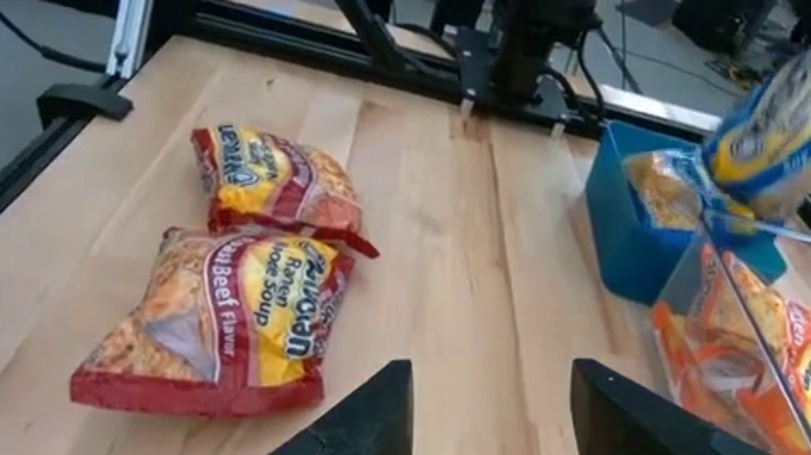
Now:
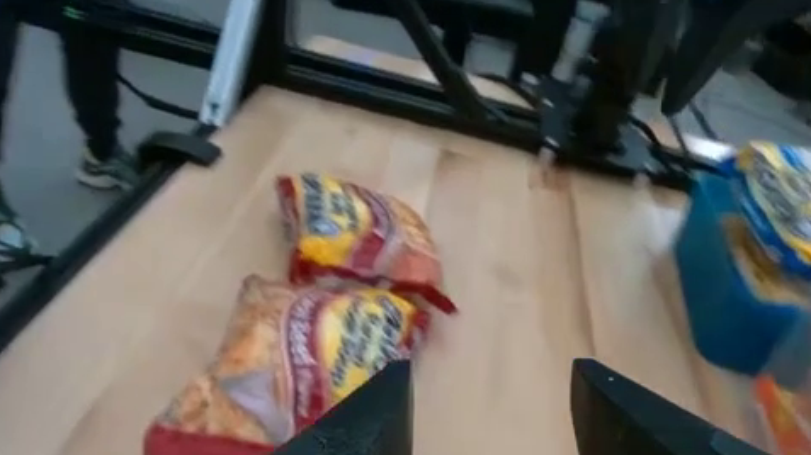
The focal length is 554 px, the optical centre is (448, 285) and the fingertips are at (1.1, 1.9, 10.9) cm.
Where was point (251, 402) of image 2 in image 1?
[177, 344]
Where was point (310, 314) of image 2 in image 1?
[232, 260]
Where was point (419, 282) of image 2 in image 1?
[340, 228]
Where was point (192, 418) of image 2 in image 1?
[118, 360]
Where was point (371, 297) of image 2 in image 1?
[293, 244]
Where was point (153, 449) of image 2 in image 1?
[81, 390]
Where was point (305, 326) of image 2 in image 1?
[227, 271]
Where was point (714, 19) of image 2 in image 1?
out of view
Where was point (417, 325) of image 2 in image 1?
[340, 269]
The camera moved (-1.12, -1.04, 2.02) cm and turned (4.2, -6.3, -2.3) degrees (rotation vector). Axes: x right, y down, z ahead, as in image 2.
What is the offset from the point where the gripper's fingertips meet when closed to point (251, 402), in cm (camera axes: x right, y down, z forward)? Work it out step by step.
Same point in image 1: (177, 344)
Lens distortion: small
Corrected for the turn = (177, 344) rotated by (-4.2, 6.3, 2.3) degrees = (244, 372)
Shift in y = 372 − 402 = -30 px
Pixels from centre = 372 − 285 = 87 px
Depth = (focal length × move down − pixels from centre × move ahead) / shift = (554 × (-1.04) − 87 × 2.02) / (-30) = (-576.16 − 175.74) / (-30) = -751.9 / (-30) = 25.1 cm
Right of the camera = (x − centre x) × depth / focal length = (251 − 448) × 25.1 / 554 = -8.9 cm
Down from the camera = (y − centre y) × depth / focal length = (402 − 285) × 25.1 / 554 = 5.3 cm
Offset = (right, down, depth) − fingertips = (-8.9, 5.3, 25.1) − (1.1, 1.9, 10.9) = (-10.0, 3.4, 14.2) cm
Between the fingers? no
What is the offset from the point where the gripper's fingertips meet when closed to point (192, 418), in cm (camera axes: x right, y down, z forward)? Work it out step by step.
Same point in image 1: (118, 360)
Lens distortion: small
Corrected for the turn = (118, 360) rotated by (-4.2, 6.3, 2.3) degrees = (189, 385)
Shift in y = 385 − 418 = -33 px
Pixels from centre = 385 − 285 = 100 px
Depth = (focal length × move down − pixels from centre × move ahead) / shift = (554 × (-1.04) − 100 × 2.02) / (-33) = (-576.16 − 202) / (-33) = -778.16 / (-33) = 23.6 cm
Right of the camera = (x − centre x) × depth / focal length = (192 − 448) × 23.6 / 554 = -10.9 cm
Down from the camera = (y − centre y) × depth / focal length = (418 − 285) × 23.6 / 554 = 5.7 cm
Offset = (right, down, depth) − fingertips = (-10.9, 5.7, 23.6) − (1.1, 1.9, 10.9) = (-12.0, 3.8, 12.7) cm
Between the fingers? no
